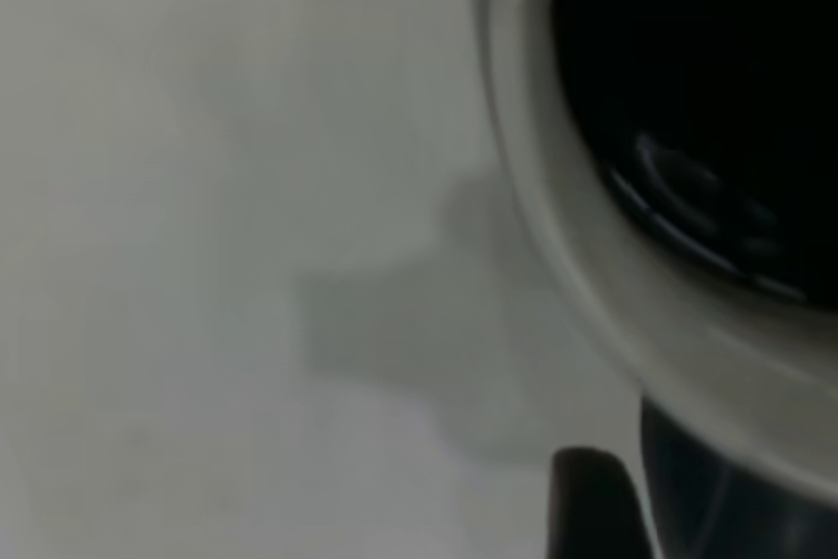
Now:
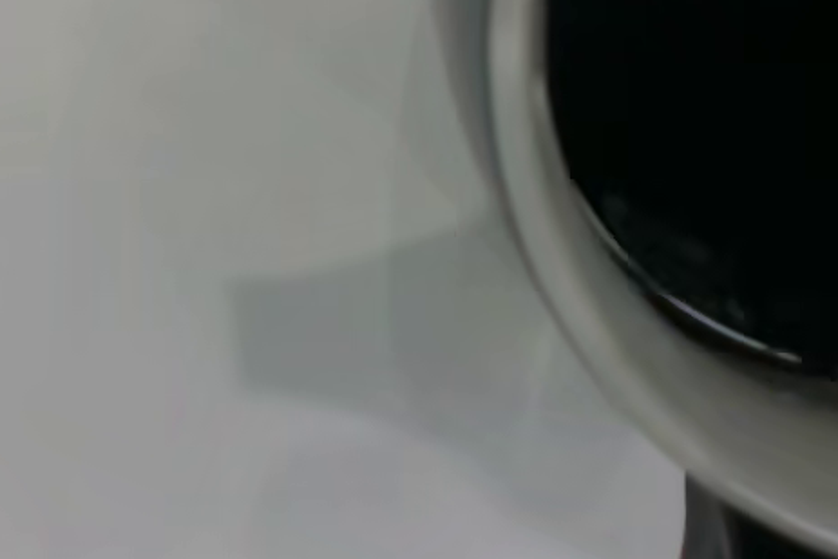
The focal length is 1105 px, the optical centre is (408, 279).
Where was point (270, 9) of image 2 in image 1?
out of view
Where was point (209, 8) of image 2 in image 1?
out of view
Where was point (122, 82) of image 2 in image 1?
out of view
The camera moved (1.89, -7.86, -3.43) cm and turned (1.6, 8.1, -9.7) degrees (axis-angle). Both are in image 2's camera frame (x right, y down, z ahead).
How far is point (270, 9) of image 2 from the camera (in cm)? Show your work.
Match in image 1: out of view, so can't triangulate
Estimated depth ≈ 19.1 cm
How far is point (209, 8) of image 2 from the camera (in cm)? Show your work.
Match in image 1: out of view, so can't triangulate
Estimated depth ≈ 19.2 cm
